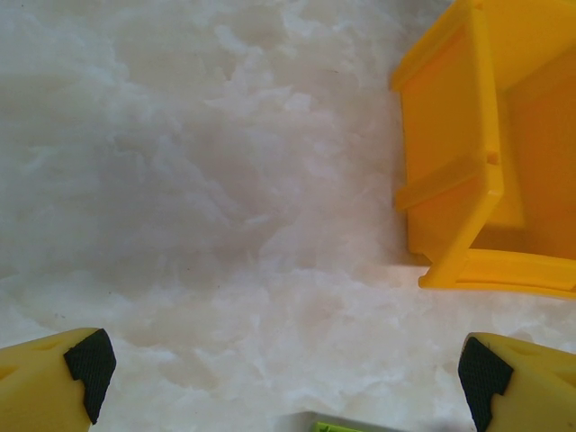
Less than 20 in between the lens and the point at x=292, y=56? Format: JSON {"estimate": true}
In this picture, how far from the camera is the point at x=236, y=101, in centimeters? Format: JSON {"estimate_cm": 22.1}
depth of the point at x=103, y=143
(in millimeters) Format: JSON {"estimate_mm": 192}
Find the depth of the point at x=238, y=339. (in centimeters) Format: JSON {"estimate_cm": 18.6}
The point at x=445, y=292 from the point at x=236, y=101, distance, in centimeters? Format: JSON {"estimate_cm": 18.1}
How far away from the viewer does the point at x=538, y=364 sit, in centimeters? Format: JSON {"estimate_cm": 7.1}
